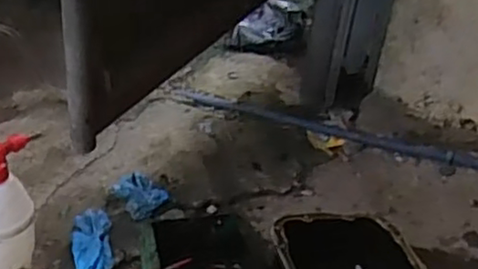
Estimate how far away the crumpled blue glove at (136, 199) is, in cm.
129.8
